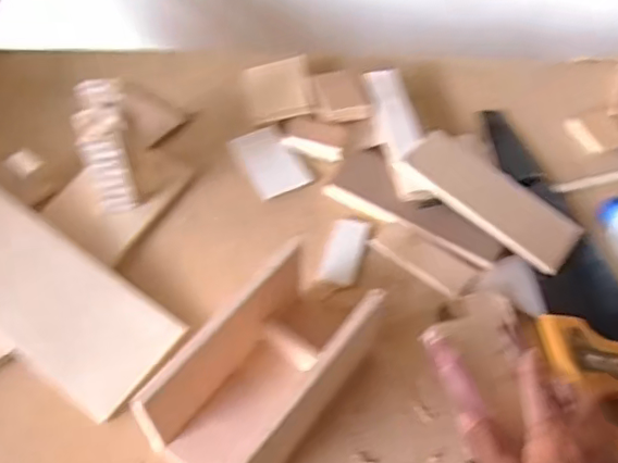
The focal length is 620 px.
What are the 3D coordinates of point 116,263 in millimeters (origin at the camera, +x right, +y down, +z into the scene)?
(-176, 29, 564)

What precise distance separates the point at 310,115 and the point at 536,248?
0.893 ft

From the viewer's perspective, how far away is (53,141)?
650mm

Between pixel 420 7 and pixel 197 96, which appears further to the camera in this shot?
pixel 420 7

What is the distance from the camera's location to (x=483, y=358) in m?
0.43

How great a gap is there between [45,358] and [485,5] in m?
0.83

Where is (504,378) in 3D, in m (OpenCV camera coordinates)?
(0.134, 0.101, 0.424)

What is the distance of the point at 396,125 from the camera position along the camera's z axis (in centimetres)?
65.5

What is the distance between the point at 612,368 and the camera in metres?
0.50

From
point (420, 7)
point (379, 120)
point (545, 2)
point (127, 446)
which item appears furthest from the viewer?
point (420, 7)

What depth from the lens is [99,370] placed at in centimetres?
50.4

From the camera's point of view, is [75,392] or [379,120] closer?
[75,392]

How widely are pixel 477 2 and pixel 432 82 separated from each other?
31.4 centimetres

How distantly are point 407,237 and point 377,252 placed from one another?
0.119ft

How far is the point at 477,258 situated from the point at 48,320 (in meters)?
0.38

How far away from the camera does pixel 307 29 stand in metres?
1.06

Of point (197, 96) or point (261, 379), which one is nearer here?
point (261, 379)

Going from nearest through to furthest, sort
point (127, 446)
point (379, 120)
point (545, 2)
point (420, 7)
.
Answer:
point (127, 446) < point (379, 120) < point (545, 2) < point (420, 7)

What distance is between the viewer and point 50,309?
52.6cm

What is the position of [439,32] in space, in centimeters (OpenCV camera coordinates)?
(21.3, -32.8, 101.3)

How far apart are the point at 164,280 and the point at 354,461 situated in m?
0.23

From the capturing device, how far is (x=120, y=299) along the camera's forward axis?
1.744ft

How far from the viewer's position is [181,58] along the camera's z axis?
2.642ft
